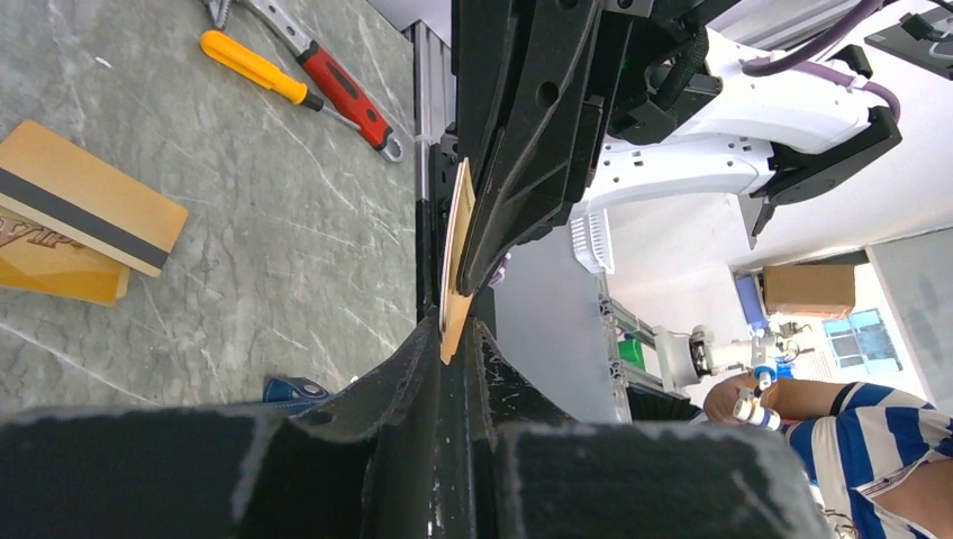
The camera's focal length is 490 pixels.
Suppose an object were set at the exact midpoint of the gold card seen at (454, 302) and the orange-gold card seen at (47, 264). Would it show up left of the gold card seen at (454, 302) in the image?
yes

If someone meant to list the orange-gold card seen at (47, 264) and the gold card seen at (454, 302) from left to right but mistakenly went right to left, which would they name first, the orange-gold card seen at (47, 264) or the gold card seen at (454, 302)?
the gold card

